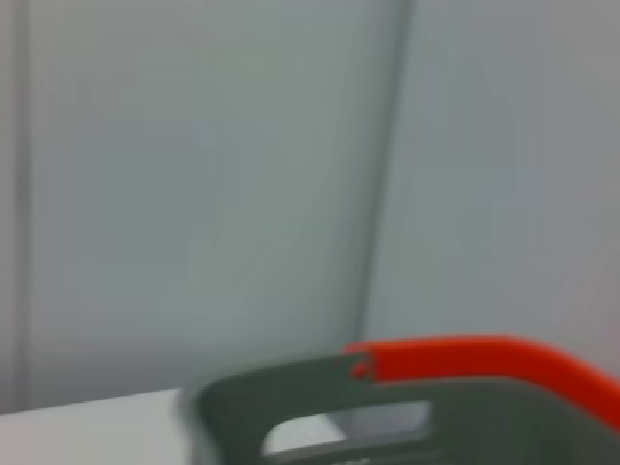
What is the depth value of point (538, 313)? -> 0.691 m.
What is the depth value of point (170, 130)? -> 0.722 m.
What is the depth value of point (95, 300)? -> 0.750 m.
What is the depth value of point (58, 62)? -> 0.660 m.
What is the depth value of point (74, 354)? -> 0.762 m.
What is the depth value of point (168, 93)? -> 0.709 m.
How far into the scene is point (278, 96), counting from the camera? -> 0.758 m.
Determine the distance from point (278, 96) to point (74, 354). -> 0.293 m.
